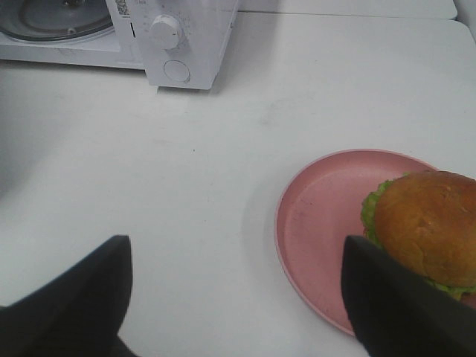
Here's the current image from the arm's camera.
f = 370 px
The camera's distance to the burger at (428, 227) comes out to 26.0 cm.
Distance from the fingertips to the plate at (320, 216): 29.1 cm.
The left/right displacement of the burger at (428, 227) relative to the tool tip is 13.4 cm right.
